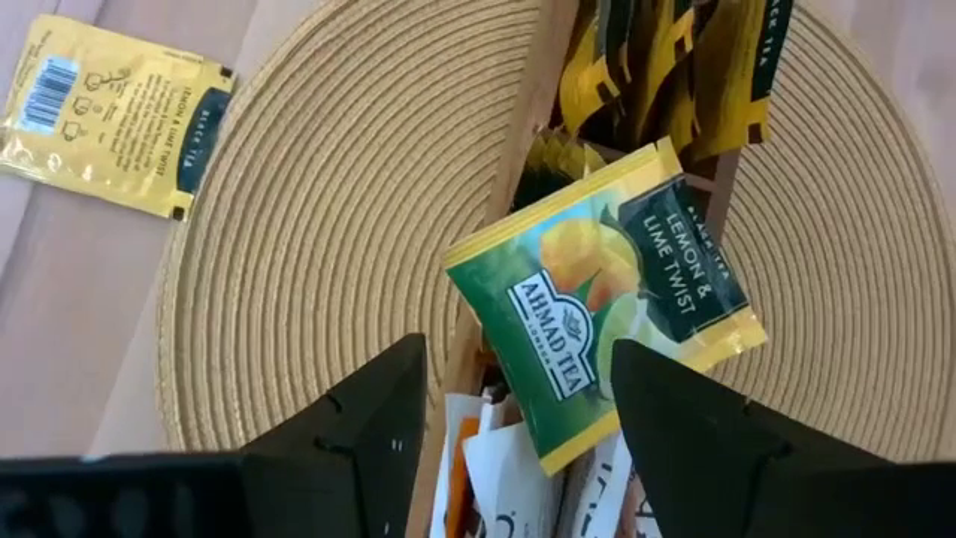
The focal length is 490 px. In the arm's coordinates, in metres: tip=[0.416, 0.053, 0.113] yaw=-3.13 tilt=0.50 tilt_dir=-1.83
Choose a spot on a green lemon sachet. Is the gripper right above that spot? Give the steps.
Green lemon sachet: pixel (607, 325)
Going straight down, the gripper lands at: (514, 355)
Gap right in the picture ≈ 0.026 m
Gap up in the picture ≈ 0.008 m
Picture right, in the arm's axes = (cos(yaw), sin(yaw)) = (cos(-3.13), sin(-3.13)) = (-1.000, -0.012)
Picture up, in the arm's axes = (-sin(yaw), cos(yaw)) = (0.012, -1.000)
Move = gap right · picture right + gap up · picture up = 0.026 · (-1.000, -0.012) + 0.008 · (0.012, -1.000) = (-0.026, -0.008) m
Goal = tip + move = (0.416, 0.053) + (-0.026, -0.008) = (0.390, 0.045) m
Distance to move = √((-0.026)² + (-0.008)²) = 0.027 m
Lined up (within 0.02 m)? 0.027 ≥ 0.02, so no
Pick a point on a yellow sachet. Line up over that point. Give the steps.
Yellow sachet: pixel (114, 114)
Going straight down, the gripper lands at: (514, 355)
Gap right in the picture ≈ -0.140 m
Gap up in the picture ≈ 0.091 m
Picture right, in the arm's axes = (cos(yaw), sin(yaw)) = (cos(-3.13), sin(-3.13)) = (-1.000, -0.012)
Picture up, in the arm's axes = (-sin(yaw), cos(yaw)) = (0.012, -1.000)
Move = gap right · picture right + gap up · picture up = -0.140 · (-1.000, -0.012) + 0.091 · (0.012, -1.000) = (0.141, -0.089) m
Goal = tip + move = (0.416, 0.053) + (0.141, -0.089) = (0.557, -0.036) m
Distance to move = √(0.141² + (-0.089)²) = 0.167 m
Lined up before moving (within 0.02 m)? 0.167 ≥ 0.02, so no
